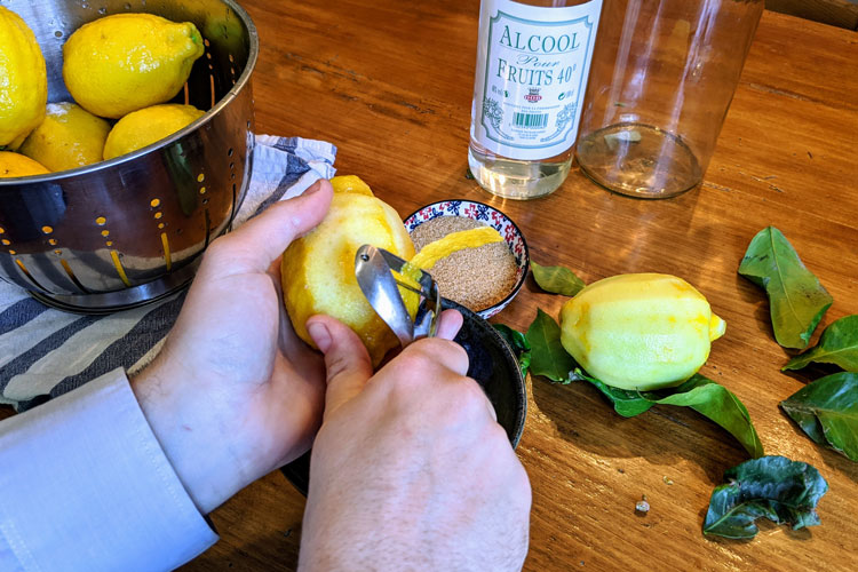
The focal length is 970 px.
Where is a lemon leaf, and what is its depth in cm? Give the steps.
Location: (764, 497)
Opposite edges: (706, 514), (825, 481)
Apparent span = √((825 − 706)² + (514 − 481)²) = 123 px
Real span ≈ 6.9 cm
Distance from the camera = focal length × real span ÷ apparent span = 970 × 6.9 ÷ 123 = 54.4 cm
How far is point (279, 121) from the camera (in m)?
0.818
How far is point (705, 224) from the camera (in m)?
0.724
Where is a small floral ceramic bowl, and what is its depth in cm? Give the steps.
Location: (483, 219)
Opposite edges: (439, 201), (526, 277)
Apparent span = √((526 − 439)² + (277 − 201)²) = 116 px
Real span ≈ 8.3 cm
Distance from the camera = focal length × real span ÷ apparent span = 970 × 8.3 ÷ 116 = 69.4 cm
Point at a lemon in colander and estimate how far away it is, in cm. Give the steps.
Location: (128, 62)
Opposite edges: (63, 78), (201, 44)
Apparent span = √((201 − 63)² + (78 − 44)²) = 142 px
Real span ≈ 9.0 cm
Distance from the camera = focal length × real span ÷ apparent span = 970 × 9.0 ÷ 142 = 61.5 cm
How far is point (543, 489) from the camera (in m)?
0.551
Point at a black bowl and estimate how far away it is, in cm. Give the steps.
Location: (479, 368)
Opposite edges: (290, 481), (516, 359)
Apparent span = √((516 − 290)² + (481 − 359)²) = 257 px
Real span ≈ 14.3 cm
Distance from the camera = focal length × real span ÷ apparent span = 970 × 14.3 ÷ 257 = 54.0 cm
